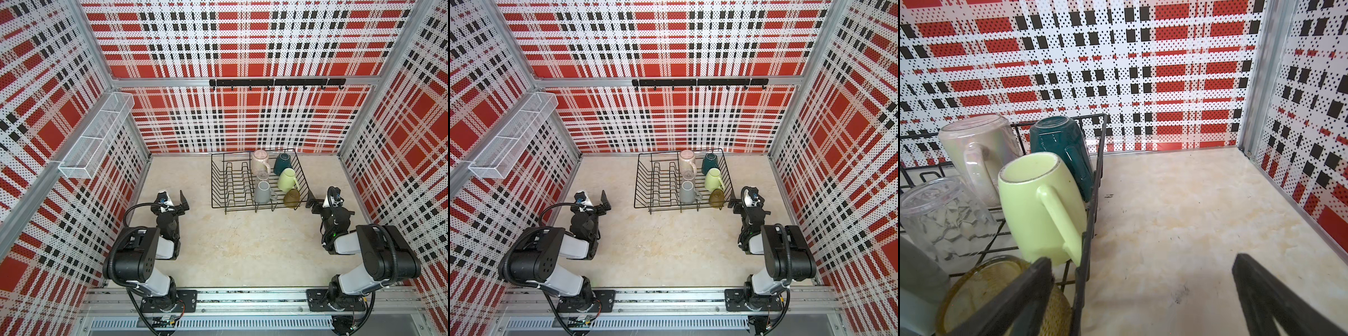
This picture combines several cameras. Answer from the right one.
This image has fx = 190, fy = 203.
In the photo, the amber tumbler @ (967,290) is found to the left of the gripper.
